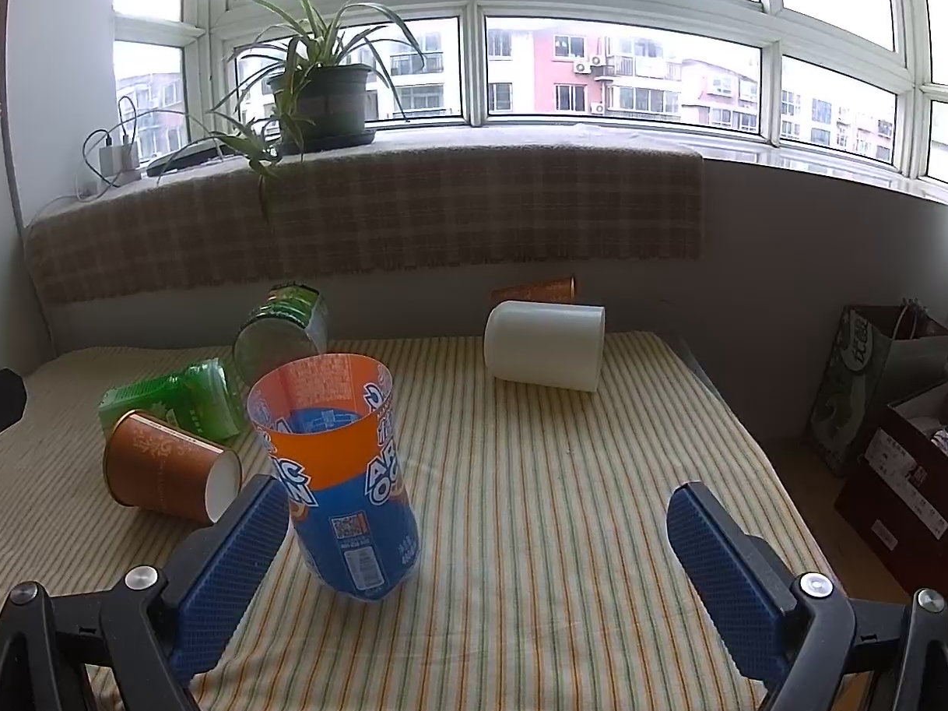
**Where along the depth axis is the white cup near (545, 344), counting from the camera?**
The white cup near (545, 344) sits about 38.9cm away.

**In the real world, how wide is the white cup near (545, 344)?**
I'd put it at 6.8cm.

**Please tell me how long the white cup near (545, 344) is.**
I'd say 9.9cm.

